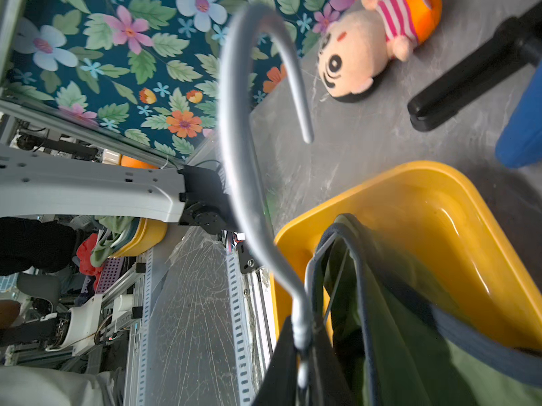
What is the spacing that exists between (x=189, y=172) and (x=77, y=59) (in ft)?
1.190

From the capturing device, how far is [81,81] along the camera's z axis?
0.533m

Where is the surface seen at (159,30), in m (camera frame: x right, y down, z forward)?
(-0.220, -0.323, 0.477)

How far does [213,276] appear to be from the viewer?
0.513 m

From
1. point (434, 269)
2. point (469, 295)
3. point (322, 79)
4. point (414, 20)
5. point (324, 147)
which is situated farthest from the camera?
point (324, 147)

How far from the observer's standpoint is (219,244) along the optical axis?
0.526m

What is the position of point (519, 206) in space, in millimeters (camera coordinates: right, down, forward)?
(242, 3, 195)

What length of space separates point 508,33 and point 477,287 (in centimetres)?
24.2

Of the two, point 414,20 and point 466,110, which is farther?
point 414,20

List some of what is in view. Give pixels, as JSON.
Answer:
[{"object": "white hanger", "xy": [237, 158]}]

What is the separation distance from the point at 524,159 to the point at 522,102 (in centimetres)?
6.6

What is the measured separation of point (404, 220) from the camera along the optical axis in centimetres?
26.1

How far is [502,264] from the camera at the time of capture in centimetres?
15.8

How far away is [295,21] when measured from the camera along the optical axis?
49.1cm

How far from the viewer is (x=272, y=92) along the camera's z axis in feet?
1.757

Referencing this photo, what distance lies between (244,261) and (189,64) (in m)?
0.432

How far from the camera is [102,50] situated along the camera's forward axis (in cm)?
49.1
